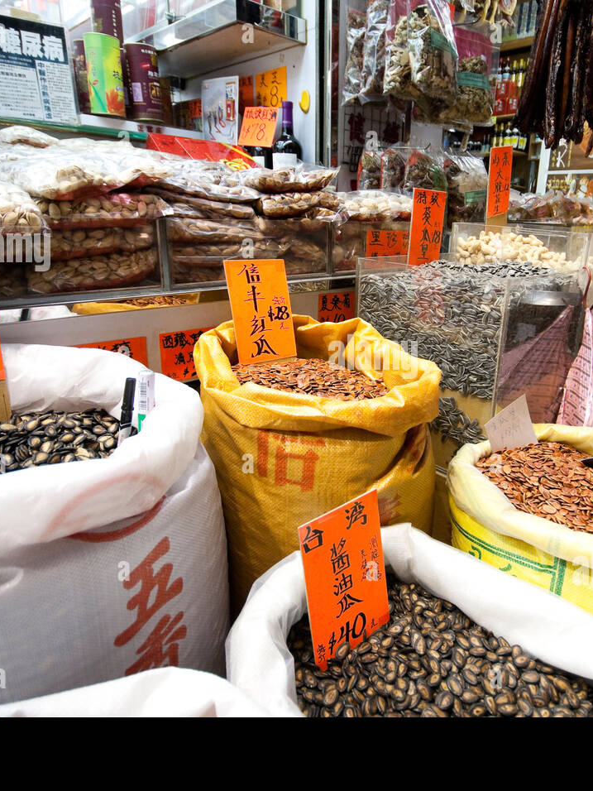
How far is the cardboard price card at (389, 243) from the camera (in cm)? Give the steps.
Edge pixels: (365, 243), (408, 244)
Physical size ≈ 13.8 cm
Size in pixels = √((408 - 365)² + (244 - 243)²) = 43 px
Focal length ≈ 510 px
Distance = focal length · physical size / size in pixels = 510 · 13.8 / 43 = 163.7 cm
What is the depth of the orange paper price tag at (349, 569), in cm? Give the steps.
Edge pixels: (375, 490), (322, 669)
Physical size ≈ 29.2 cm
Size in pixels = √((375 - 322)² + (669 - 490)²) = 187 px
Distance = focal length · physical size / size in pixels = 510 · 29.2 / 187 = 79.6 cm
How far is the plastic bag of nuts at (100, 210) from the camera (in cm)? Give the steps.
Edge pixels: (41, 213), (167, 208)
Physical size ≈ 25.2 cm
Size in pixels = √((167 - 41)² + (213 - 208)²) = 126 px
Distance = focal length · physical size / size in pixels = 510 · 25.2 / 126 = 102.0 cm
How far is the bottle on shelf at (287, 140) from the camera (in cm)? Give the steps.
Edge pixels: (284, 101), (287, 166)
Physical size ≈ 25.4 cm
Size in pixels = √((287 - 284)² + (166 - 101)²) = 65 px
Distance = focal length · physical size / size in pixels = 510 · 25.4 / 65 = 199.3 cm
